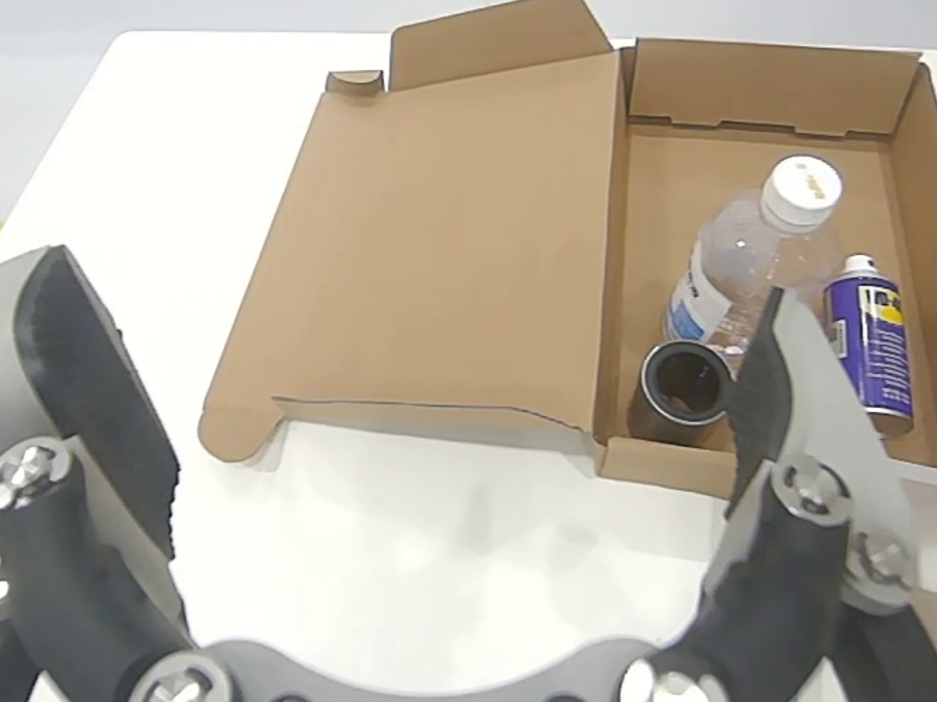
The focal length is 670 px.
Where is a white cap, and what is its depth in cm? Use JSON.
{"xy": [799, 196], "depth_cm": 29.1}
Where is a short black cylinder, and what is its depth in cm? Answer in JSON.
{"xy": [681, 397], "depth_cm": 37.8}
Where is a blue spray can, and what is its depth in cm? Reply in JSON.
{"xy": [867, 331], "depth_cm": 39.6}
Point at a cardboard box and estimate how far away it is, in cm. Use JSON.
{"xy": [488, 223], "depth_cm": 47.2}
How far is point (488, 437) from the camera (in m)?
0.437
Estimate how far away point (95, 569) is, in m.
0.074
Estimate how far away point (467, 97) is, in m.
0.554
